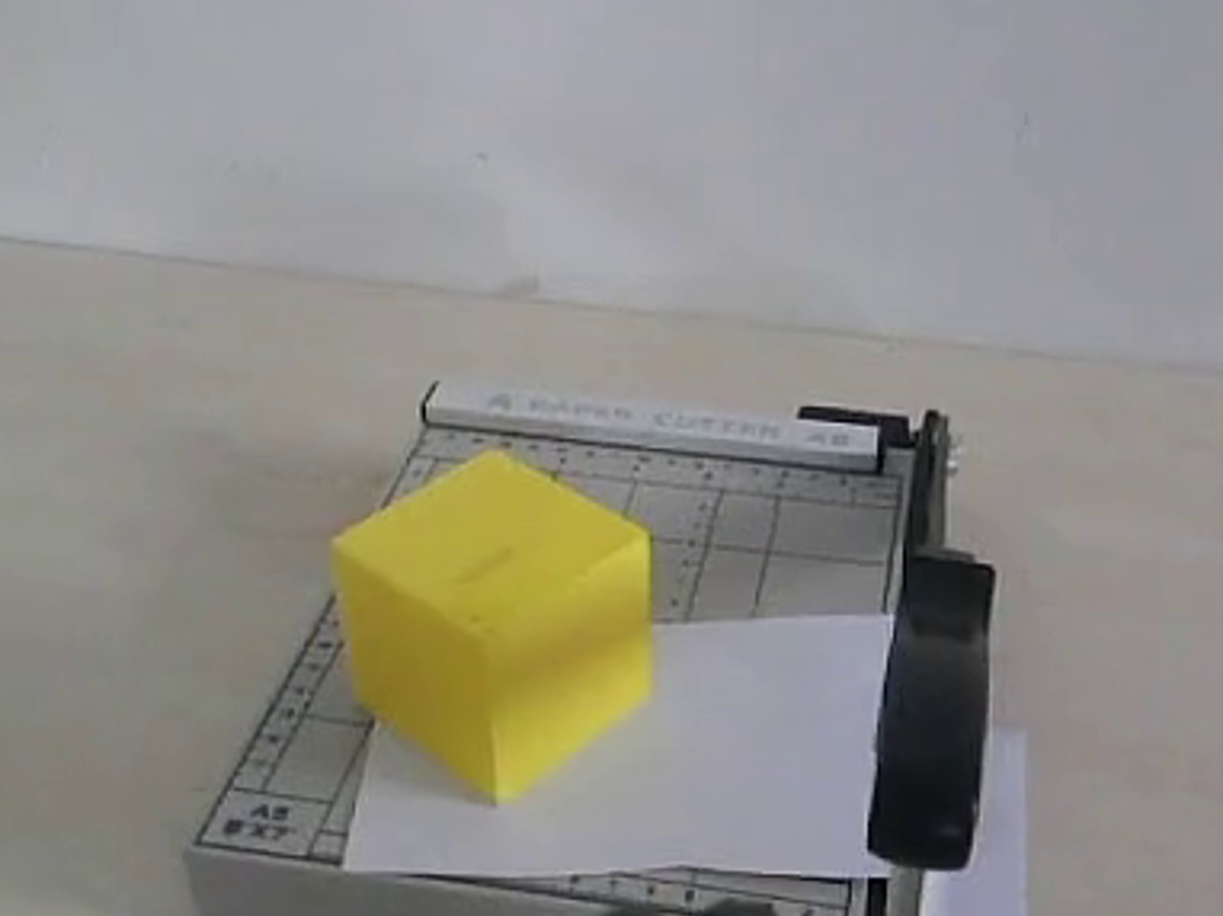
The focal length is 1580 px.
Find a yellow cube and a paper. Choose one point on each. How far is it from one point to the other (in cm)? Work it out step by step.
Yellow cube: pixel (497, 619), depth ≈ 39.4 cm
Paper: pixel (769, 735), depth ≈ 44.5 cm
Gap in the image plane ≈ 7.8 cm
Depth gap = 44.5 - 39.4 = 5.1 cm
Distance = sqrt(gap in the image plane^2 + depth gap^2) = sqrt(7.8^2 + 5.1^2) = 9.3 cm
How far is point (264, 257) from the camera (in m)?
0.734
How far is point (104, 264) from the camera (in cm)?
73.8
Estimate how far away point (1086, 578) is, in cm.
55.9
